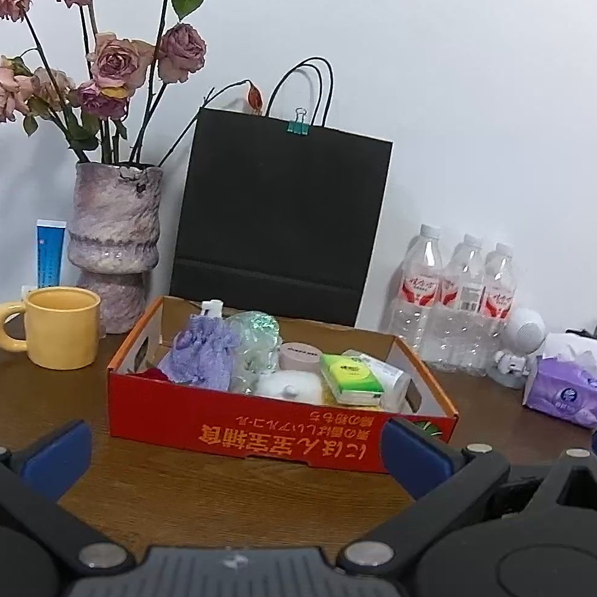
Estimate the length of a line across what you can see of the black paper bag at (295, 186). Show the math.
Actual size ≈ 25.1 cm
Opposite edges: (187, 169), (382, 200)
Size in the image = √((382 − 187)² + (200 − 169)²) = 197 px
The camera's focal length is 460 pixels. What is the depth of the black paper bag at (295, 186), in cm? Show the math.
Depth = focal length × actual size ÷ size in the image = 460 × 25.1 ÷ 197 = 58.6 cm
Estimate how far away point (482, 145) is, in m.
0.622
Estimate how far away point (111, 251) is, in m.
0.585
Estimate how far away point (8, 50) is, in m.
0.612
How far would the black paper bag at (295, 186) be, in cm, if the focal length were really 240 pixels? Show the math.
Depth = focal length × actual size ÷ size in the image = 240 × 25.1 ÷ 197 = 30.6 cm
